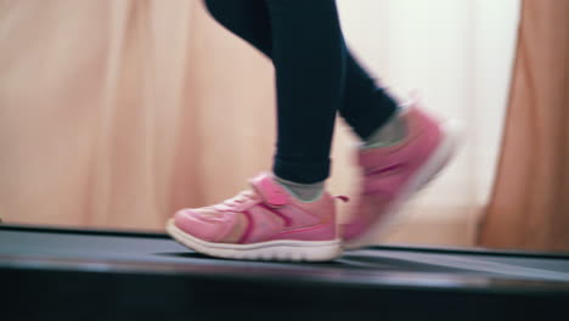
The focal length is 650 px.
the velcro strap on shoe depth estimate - 78 centimetres.
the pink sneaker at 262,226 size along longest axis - 20 centimetres.
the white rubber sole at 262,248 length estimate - 21 centimetres.
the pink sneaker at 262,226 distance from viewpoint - 79 centimetres.
